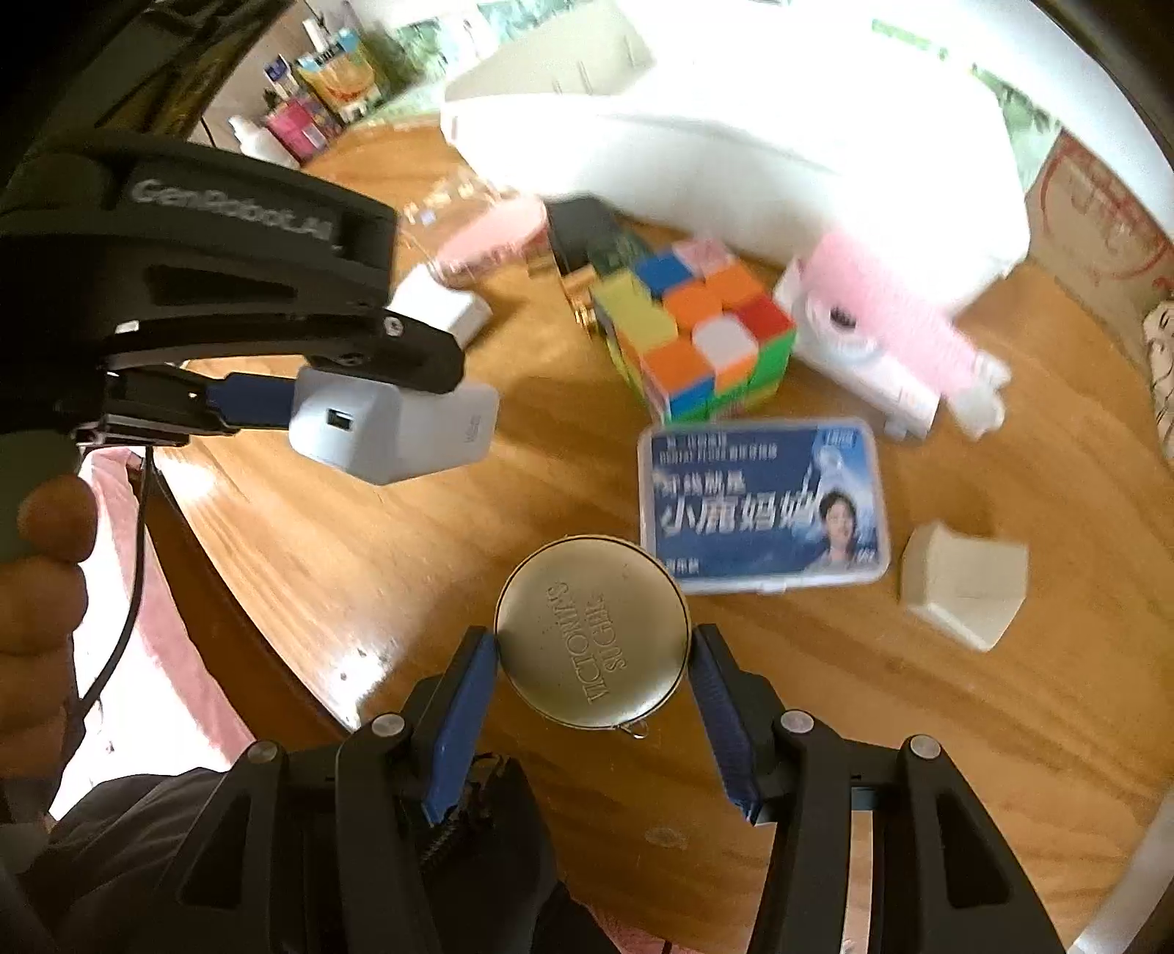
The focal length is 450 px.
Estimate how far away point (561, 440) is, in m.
0.208
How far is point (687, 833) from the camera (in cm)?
16.6
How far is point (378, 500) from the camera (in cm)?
22.4
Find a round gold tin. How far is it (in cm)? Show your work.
Pixel: (593, 627)
Opposite edges: (495, 630), (689, 634)
Span in pixels = sqrt((689 - 495)^2 + (634 - 630)^2) = 194 px
Physical span: about 5.1 cm
Distance from the camera = focal length * physical span / span in pixels = 450 * 5.1 / 194 = 11.8 cm
